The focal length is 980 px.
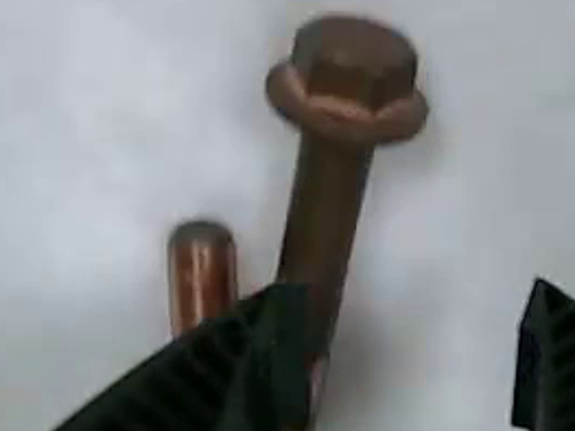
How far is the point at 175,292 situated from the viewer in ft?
0.47

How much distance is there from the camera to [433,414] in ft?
0.53

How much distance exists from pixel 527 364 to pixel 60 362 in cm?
7.5

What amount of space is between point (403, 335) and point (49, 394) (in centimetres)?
5.7

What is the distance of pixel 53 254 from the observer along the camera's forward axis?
0.15 metres

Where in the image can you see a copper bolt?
[337, 145]

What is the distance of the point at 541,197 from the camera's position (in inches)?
5.58

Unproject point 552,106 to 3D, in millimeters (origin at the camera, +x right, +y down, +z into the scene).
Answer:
(37, -15, 135)

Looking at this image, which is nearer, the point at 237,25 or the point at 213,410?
the point at 213,410

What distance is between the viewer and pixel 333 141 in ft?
0.42

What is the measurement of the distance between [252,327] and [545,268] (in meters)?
0.05

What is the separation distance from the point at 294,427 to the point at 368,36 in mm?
51

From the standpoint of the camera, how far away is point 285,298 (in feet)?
0.43

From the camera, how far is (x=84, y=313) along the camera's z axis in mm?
155

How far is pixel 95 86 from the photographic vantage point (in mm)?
138

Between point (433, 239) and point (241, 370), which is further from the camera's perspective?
point (433, 239)

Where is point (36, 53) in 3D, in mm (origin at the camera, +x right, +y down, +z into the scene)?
(-34, -22, 137)
